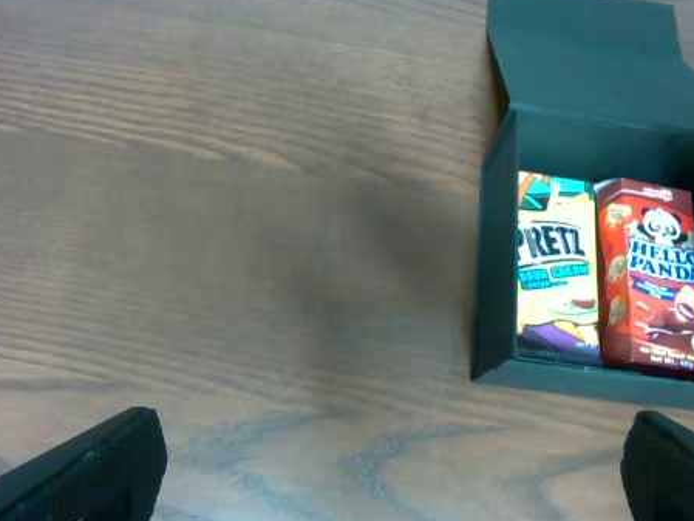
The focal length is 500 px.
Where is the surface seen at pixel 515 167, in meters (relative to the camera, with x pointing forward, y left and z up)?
(0.327, -0.113, 0.062)

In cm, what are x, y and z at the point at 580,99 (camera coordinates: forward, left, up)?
(35.7, -17.3, 11.9)

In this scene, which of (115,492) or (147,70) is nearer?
(115,492)

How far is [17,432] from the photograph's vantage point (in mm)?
333

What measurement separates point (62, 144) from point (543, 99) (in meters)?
0.37

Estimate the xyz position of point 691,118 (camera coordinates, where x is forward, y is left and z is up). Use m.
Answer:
(0.355, -0.261, 0.108)

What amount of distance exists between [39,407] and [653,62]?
1.875 ft

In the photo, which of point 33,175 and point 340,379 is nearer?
point 340,379

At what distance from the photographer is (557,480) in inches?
12.73

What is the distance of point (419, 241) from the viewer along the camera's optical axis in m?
0.39

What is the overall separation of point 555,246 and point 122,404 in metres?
0.31

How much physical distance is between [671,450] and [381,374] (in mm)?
279

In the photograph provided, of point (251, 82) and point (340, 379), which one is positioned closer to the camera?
point (340, 379)

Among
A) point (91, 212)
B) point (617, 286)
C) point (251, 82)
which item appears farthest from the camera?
point (251, 82)

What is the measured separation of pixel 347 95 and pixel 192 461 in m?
0.31

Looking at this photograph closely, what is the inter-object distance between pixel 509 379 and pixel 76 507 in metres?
0.29

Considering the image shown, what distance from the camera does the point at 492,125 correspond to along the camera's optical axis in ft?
1.42

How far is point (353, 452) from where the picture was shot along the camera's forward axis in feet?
1.08

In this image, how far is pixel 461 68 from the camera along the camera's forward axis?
456mm

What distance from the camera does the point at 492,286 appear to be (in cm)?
33.5

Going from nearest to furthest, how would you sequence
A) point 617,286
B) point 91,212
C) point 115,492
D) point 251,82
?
point 115,492 < point 617,286 < point 91,212 < point 251,82

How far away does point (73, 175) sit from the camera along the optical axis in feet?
1.32

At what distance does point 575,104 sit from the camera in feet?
1.14
